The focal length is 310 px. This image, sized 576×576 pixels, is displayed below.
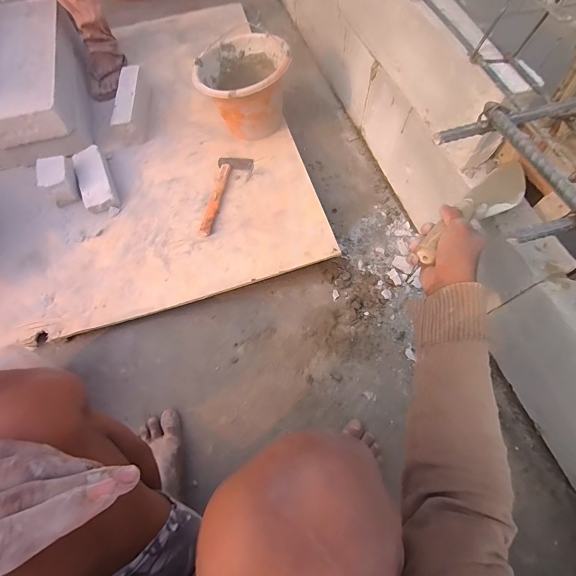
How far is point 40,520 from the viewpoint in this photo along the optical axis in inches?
5.56

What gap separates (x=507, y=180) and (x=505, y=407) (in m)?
0.420

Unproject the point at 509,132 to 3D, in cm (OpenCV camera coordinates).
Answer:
(17.7, -12.4, 25.1)

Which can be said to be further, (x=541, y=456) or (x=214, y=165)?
(x=214, y=165)

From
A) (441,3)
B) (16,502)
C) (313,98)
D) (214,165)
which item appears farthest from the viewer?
(313,98)

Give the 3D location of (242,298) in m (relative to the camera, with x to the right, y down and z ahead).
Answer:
(-0.105, 0.025, 0.720)

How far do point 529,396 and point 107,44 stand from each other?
1482 mm

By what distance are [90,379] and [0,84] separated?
0.821 meters

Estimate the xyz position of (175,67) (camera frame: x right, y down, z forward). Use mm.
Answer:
(-371, -723, 1030)

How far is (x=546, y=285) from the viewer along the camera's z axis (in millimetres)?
473

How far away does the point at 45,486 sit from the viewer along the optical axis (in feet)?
0.530

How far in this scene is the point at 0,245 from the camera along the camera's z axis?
76.1 centimetres

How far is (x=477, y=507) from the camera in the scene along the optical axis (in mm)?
276

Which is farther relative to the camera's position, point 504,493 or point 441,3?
point 441,3

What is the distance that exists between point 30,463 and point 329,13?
1.102 m

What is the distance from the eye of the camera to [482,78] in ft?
1.519

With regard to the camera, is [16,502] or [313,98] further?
[313,98]

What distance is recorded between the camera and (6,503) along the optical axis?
14.9 cm

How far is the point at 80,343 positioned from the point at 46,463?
596 millimetres

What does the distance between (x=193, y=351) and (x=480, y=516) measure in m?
0.550

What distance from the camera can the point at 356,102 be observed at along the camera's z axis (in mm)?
858

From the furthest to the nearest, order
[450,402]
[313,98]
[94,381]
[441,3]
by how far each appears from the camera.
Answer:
[313,98] > [94,381] > [441,3] > [450,402]

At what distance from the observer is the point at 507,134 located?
25.2 cm
